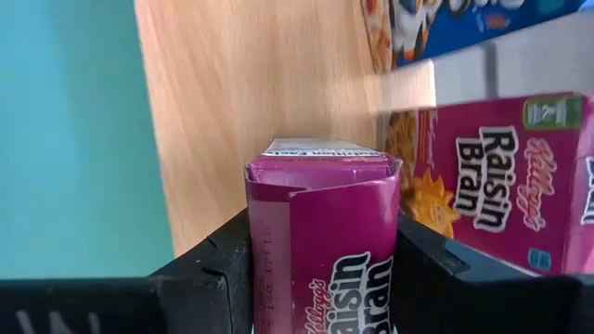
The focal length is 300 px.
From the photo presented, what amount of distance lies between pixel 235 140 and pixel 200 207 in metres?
0.047

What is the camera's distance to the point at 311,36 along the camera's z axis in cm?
20.3

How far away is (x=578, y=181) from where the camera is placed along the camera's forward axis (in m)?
0.108

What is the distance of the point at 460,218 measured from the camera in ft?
0.503

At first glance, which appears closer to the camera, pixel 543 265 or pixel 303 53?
pixel 543 265

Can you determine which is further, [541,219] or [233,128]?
[233,128]

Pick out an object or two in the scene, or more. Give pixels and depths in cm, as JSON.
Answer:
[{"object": "blue cereal box", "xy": [445, 29], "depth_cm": 15.1}]

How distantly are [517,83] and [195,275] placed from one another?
0.482 ft

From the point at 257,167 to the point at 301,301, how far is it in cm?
3.7

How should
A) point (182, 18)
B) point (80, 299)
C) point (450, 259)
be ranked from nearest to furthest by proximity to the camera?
point (80, 299) < point (450, 259) < point (182, 18)

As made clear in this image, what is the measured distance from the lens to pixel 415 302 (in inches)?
2.85

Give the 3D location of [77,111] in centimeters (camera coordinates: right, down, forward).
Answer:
(-14.7, -3.8, 20.1)

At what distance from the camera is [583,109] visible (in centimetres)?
10.6

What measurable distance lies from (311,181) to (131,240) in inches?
7.64

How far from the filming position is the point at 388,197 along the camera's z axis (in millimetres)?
74

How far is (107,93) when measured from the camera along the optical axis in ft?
0.677

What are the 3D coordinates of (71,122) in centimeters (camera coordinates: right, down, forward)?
(-15.0, -3.1, 20.1)

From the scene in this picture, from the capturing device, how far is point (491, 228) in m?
0.139
